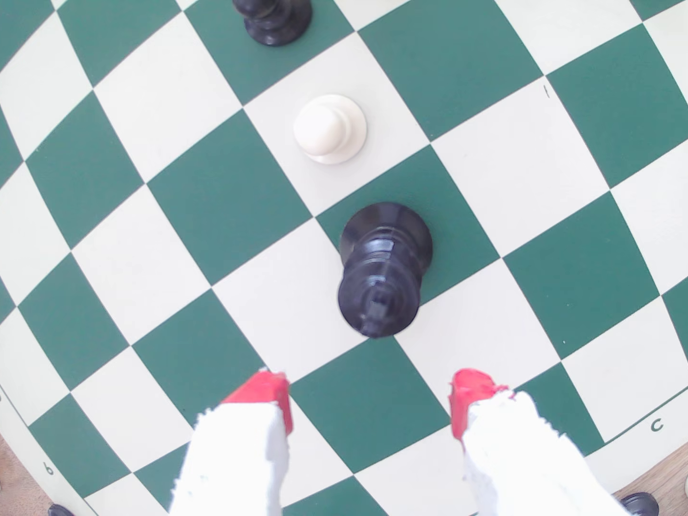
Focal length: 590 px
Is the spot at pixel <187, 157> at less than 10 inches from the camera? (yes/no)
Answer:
Yes.
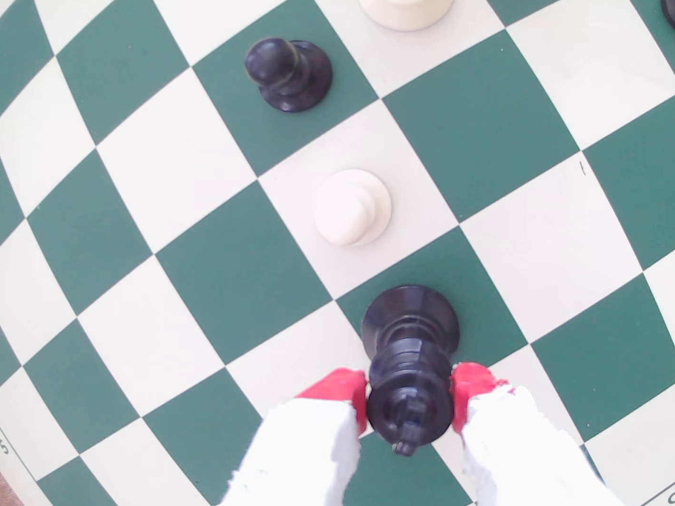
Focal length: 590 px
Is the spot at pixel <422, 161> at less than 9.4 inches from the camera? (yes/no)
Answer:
Yes.
